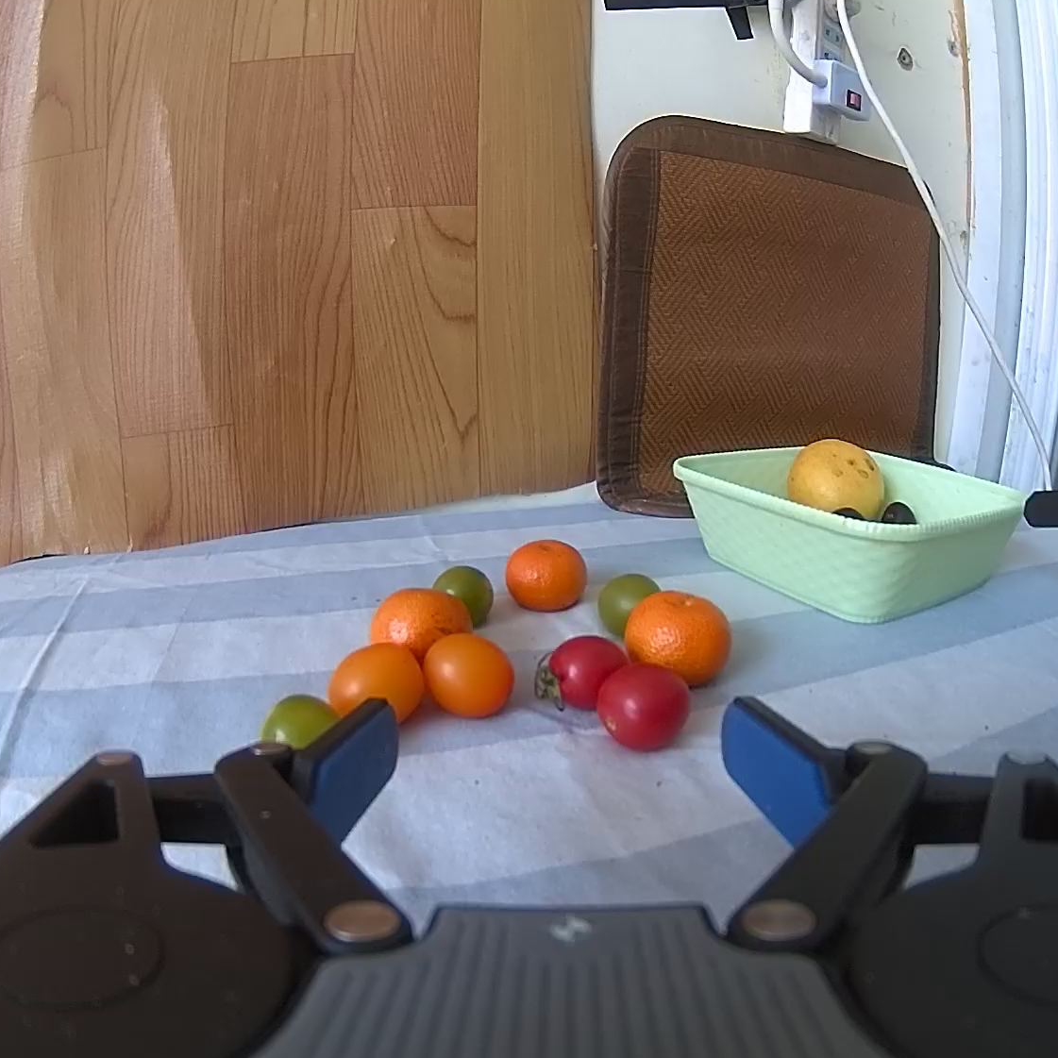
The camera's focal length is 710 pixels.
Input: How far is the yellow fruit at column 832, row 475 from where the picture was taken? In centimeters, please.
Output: 41.0
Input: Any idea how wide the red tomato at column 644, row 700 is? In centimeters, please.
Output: 3.0
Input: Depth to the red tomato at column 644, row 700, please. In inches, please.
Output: 8.7
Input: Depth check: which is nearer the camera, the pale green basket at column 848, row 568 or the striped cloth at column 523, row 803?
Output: striped cloth
